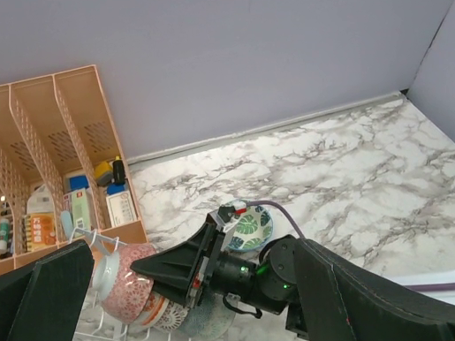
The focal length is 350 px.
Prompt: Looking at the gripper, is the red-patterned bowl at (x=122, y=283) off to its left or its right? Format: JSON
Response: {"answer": "left"}

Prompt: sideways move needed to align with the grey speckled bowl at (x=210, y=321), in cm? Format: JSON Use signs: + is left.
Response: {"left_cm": -1.1}

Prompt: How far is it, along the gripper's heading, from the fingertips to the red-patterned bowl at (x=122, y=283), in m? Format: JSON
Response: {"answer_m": 0.127}

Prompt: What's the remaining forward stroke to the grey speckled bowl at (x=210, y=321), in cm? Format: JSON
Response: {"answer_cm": 11.7}

